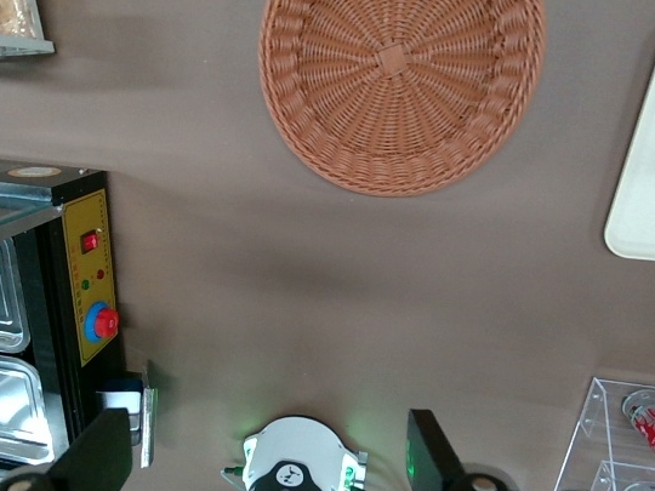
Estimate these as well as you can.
The distance between the lens and the point at 7,440 is 69.3 centimeters.
The distance between the lens and the point at 32,426 is 67.4 centimeters.
The distance between the lens and the point at 1,107 is 63.3 centimeters.
The distance between the lens and the point at 63,204 is 55.0 centimeters.
